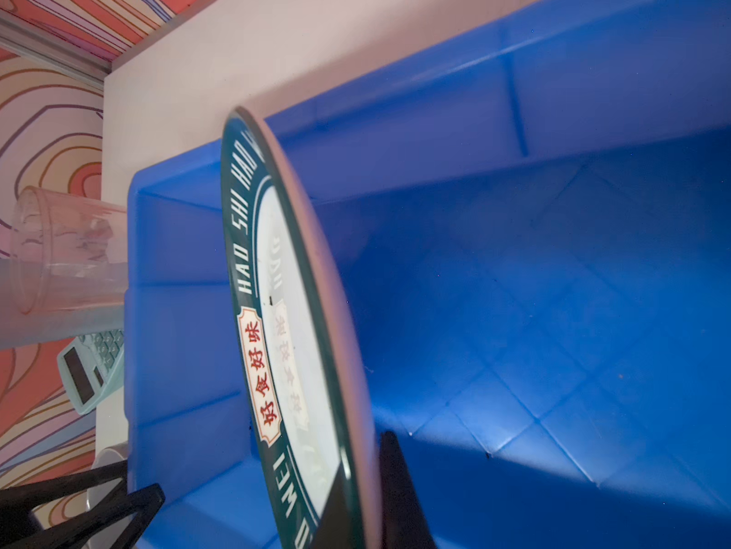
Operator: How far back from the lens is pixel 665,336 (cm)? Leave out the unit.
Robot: 13.8
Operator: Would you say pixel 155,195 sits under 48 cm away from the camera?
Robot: Yes
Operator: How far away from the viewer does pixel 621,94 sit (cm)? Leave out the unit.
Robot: 10.9
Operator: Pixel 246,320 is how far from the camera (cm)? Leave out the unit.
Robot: 20.3
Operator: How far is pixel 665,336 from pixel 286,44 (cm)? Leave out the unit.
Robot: 33.9
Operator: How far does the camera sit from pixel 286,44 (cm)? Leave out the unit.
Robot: 28.1
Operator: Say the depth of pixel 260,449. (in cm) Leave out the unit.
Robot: 19.3
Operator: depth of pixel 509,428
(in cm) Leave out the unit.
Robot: 17.4
